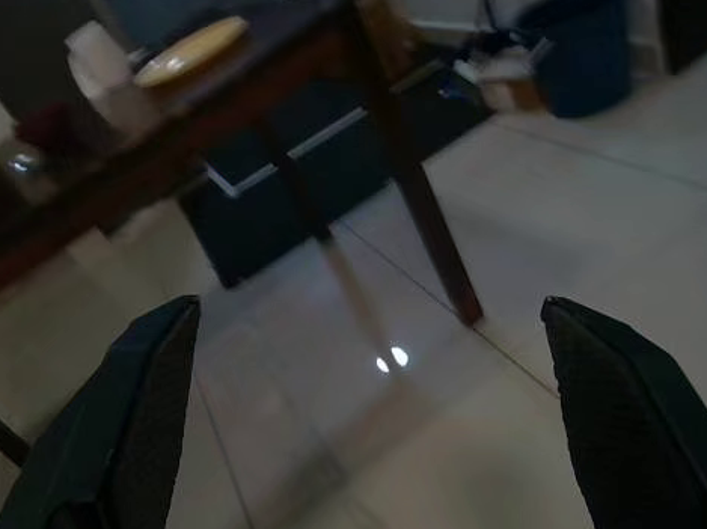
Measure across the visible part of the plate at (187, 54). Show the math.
Real span: about 19.7 cm
Edges: (139, 84), (245, 20)
Apparent span = sqrt((245 - 139)^2 + (84 - 20)^2) = 124 px
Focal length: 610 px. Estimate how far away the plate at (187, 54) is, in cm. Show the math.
Depth = focal length * real span / apparent span = 610 * 19.7 / 124 = 96.9 cm
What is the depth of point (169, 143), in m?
0.787
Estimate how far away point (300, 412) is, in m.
1.172
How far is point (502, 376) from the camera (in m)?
1.031
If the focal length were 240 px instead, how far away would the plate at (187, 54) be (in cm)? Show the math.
Depth = focal length * real span / apparent span = 240 * 19.7 / 124 = 38.1 cm
